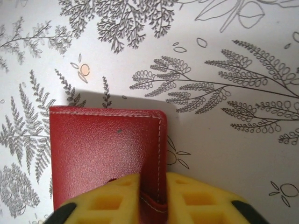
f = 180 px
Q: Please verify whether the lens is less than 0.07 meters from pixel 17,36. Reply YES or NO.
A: NO
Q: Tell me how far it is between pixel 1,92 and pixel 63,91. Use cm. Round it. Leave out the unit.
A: 8
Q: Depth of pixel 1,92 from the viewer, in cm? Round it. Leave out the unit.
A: 16
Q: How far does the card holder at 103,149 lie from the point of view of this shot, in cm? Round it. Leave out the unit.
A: 10
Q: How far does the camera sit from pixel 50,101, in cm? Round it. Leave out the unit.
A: 13
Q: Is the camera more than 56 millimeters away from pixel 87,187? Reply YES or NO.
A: YES
